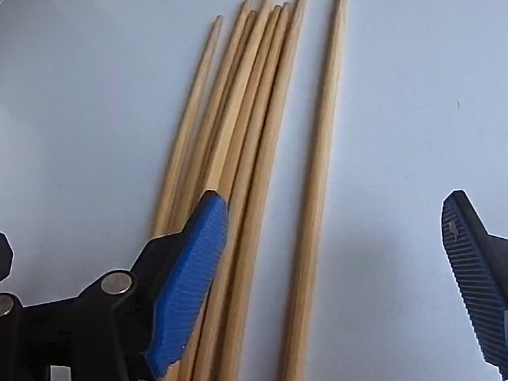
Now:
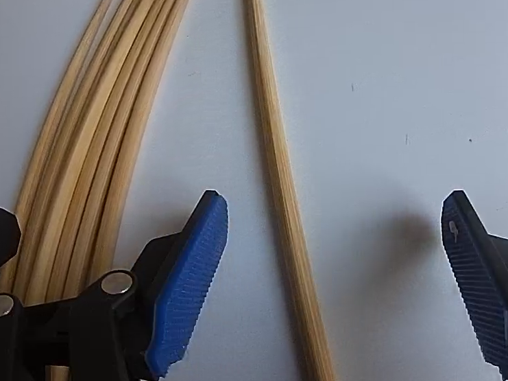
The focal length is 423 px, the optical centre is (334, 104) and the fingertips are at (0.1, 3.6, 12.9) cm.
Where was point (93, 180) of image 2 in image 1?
[230, 201]
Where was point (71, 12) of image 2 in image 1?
[178, 47]
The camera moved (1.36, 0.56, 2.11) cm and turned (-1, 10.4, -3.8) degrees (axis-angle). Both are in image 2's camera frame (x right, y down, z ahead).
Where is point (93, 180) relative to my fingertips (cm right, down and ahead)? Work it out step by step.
Match in image 1: (230, 201)
Lens distortion: too large to triangulate
Depth ~ 13.5 cm
Right of the camera ~ -8.8 cm
Down from the camera ~ 2.8 cm
Offset = (right, down, depth) - fingertips = (-8.8, 2.8, 13.5) - (0.1, 3.6, 12.9) = (-8.9, -0.8, 0.6) cm
Between the fingers? no
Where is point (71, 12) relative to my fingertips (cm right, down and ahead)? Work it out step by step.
Match in image 1: (178, 47)
Lens distortion: too large to triangulate
Depth ~ 19.7 cm
Right of the camera ~ -14.5 cm
Down from the camera ~ -5.1 cm
Offset = (right, down, depth) - fingertips = (-14.5, -5.1, 19.7) - (0.1, 3.6, 12.9) = (-14.6, -8.7, 6.8) cm
Between the fingers? no
